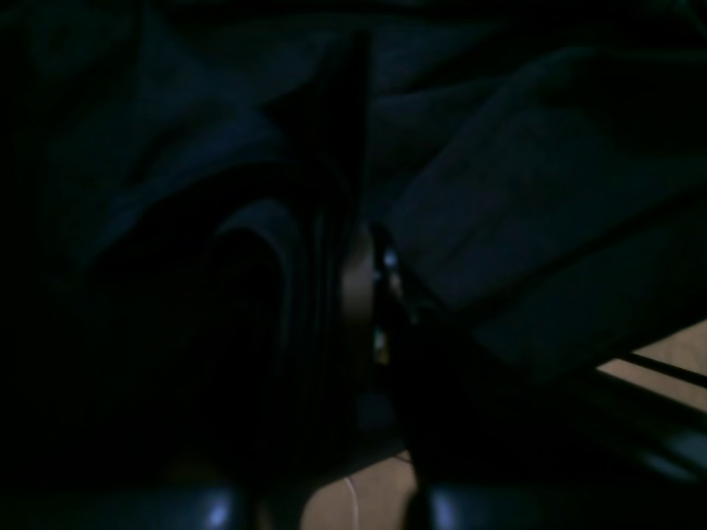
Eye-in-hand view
Of the spot at (390, 26) and the spot at (663, 152), the one nearer the lens is the spot at (390, 26).
In the real scene, the spot at (390, 26) and the spot at (663, 152) are separated by 13.9 centimetres, point to point.
The distance separating the spot at (564, 54) and the spot at (579, 58) is roughly 0.7 centimetres.
The spot at (564, 54) appears at a camera distance of 17.4 centimetres.
